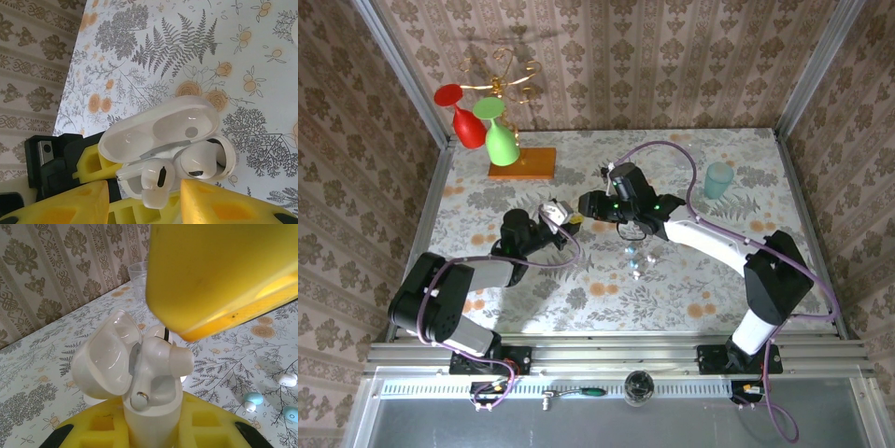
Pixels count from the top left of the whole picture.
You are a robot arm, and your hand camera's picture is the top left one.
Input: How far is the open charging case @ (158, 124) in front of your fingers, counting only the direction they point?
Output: about 1.7 cm
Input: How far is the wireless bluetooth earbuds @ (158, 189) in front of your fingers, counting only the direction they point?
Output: about 0.8 cm
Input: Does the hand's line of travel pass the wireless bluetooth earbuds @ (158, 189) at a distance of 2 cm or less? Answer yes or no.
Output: yes
